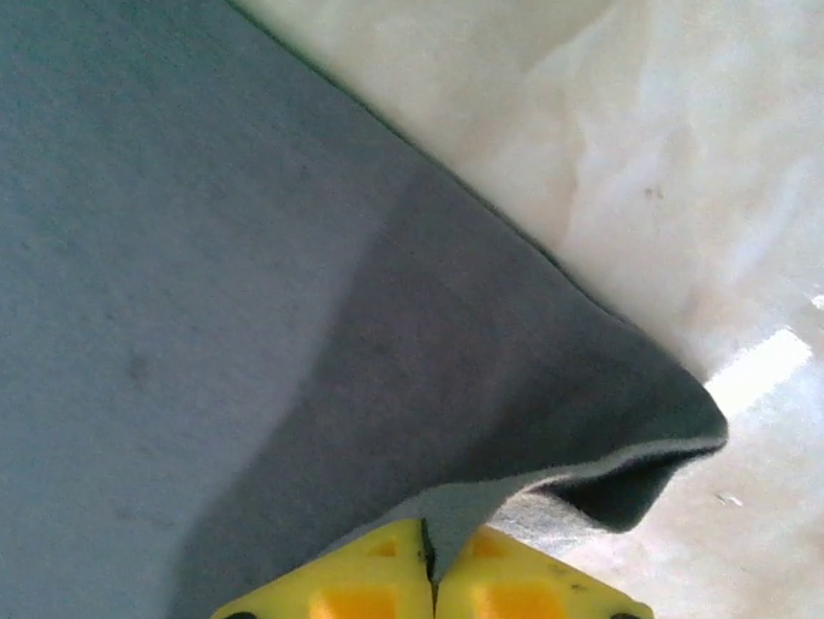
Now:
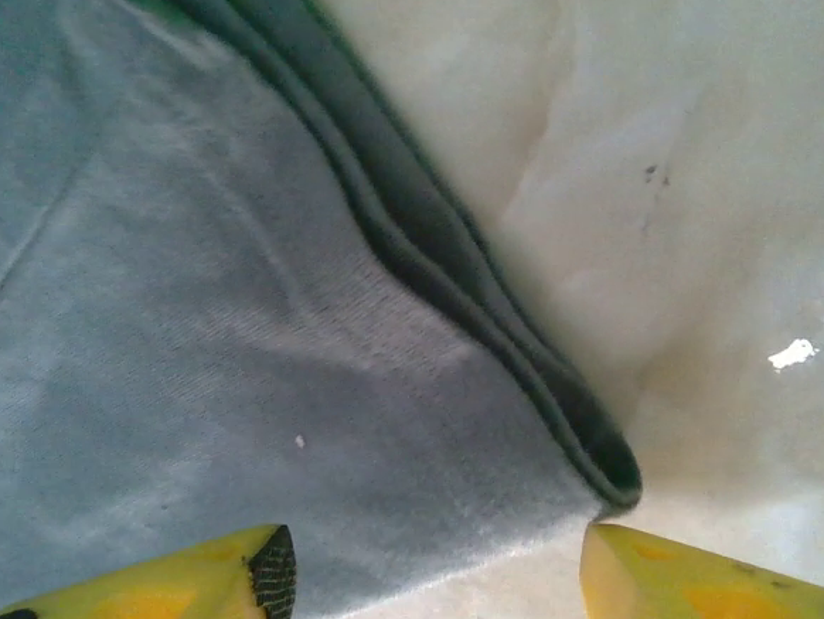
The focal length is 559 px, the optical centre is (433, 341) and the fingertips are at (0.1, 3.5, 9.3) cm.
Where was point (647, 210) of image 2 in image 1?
[654, 215]
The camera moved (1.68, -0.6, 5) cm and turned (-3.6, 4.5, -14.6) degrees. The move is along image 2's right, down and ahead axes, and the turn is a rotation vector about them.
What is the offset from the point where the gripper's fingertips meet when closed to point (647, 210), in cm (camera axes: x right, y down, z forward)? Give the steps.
Match in image 1: (654, 215)
Lens distortion: small
Corrected for the turn = (654, 215) rotated by (3.6, -4.5, 14.6) degrees = (636, 236)
Disparity in y = 236 − 210 = 26 px
Pixels from centre = 236 − 341 = -105 px
Depth = (focal length × move down − pixels from centre × move ahead) ÷ disparity = (559 × (-0.6) − (-105) × 5) ÷ 26 = (-335.4 − (-525)) ÷ 26 = 189.6 ÷ 26 = 7.3 cm
Right of the camera = (x − centre x) × depth ÷ focal length = (647 − 433) × 7.3 ÷ 559 = 2.8 cm
Down from the camera = (y − centre y) × depth ÷ focal length = (210 − 341) × 7.3 ÷ 559 = -1.7 cm
From the fingertips = (right, down, depth) − fingertips = (2.8, -1.7, 7.3) − (0.1, 3.5, 9.3) = (2.7, -5.2, -2.0) cm
Between the fingers? no
